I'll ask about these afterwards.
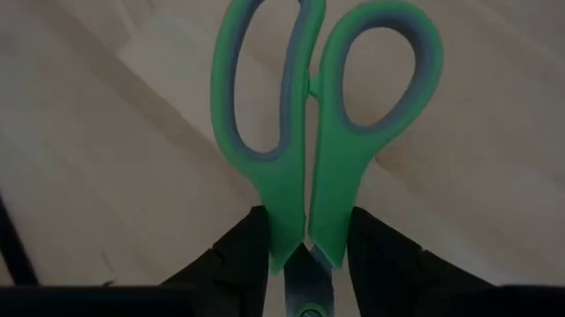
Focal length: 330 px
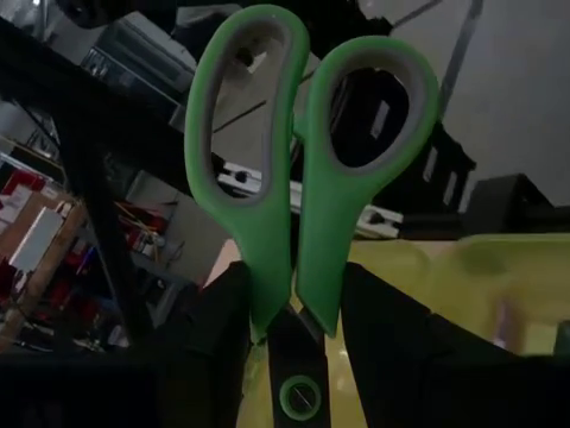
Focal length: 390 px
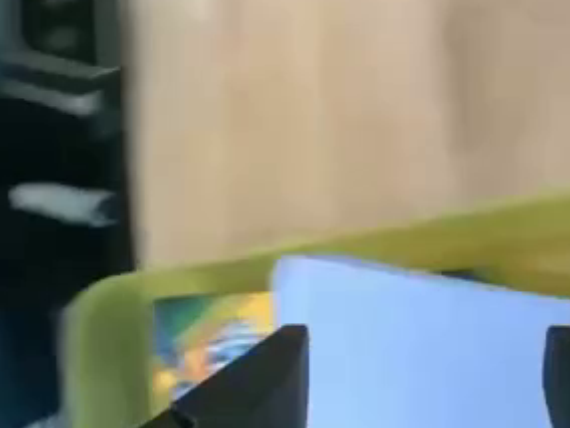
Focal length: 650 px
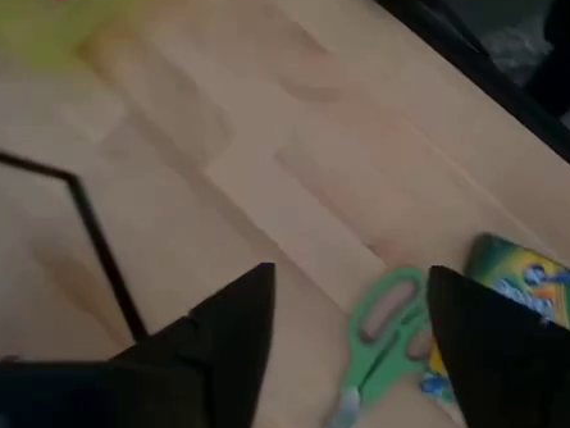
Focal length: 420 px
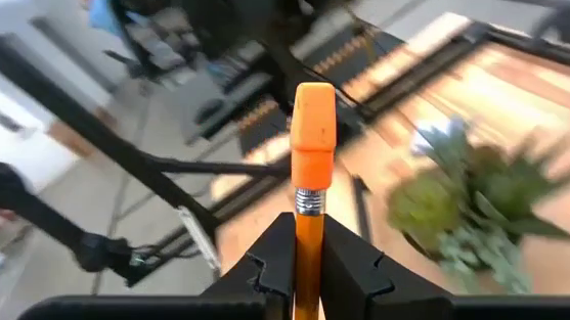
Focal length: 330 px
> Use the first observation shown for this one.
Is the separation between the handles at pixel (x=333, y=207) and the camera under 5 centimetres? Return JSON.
{"estimate": false}
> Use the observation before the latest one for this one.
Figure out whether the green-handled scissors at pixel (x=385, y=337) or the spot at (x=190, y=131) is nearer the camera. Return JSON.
{"estimate": "green-handled scissors at pixel (x=385, y=337)"}
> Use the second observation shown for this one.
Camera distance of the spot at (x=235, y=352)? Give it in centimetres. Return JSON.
{"estimate_cm": 7.8}
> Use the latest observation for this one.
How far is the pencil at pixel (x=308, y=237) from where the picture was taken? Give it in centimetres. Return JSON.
{"estimate_cm": 8.8}
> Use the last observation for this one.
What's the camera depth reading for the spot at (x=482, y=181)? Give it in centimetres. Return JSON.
{"estimate_cm": 24.2}
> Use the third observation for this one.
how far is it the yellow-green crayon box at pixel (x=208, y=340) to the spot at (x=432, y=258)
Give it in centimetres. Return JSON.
{"estimate_cm": 7.8}
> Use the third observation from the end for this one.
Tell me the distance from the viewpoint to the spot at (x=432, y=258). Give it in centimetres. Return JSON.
{"estimate_cm": 18.7}
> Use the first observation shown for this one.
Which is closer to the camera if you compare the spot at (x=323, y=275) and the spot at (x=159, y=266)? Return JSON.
{"estimate": "spot at (x=323, y=275)"}
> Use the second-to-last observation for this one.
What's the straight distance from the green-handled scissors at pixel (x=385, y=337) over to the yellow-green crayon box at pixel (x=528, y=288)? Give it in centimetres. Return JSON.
{"estimate_cm": 10.0}
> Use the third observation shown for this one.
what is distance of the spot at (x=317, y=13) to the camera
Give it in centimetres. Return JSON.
{"estimate_cm": 23.2}
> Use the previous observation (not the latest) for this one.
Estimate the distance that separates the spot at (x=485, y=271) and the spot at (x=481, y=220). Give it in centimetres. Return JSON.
{"estimate_cm": 4.7}
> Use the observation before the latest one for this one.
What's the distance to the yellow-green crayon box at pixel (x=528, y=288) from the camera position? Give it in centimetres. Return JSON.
{"estimate_cm": 25.0}
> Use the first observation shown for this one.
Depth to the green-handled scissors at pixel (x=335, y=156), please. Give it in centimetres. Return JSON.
{"estimate_cm": 9.8}
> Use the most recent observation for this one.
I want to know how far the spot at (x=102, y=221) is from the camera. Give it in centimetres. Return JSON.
{"estimate_cm": 333.1}
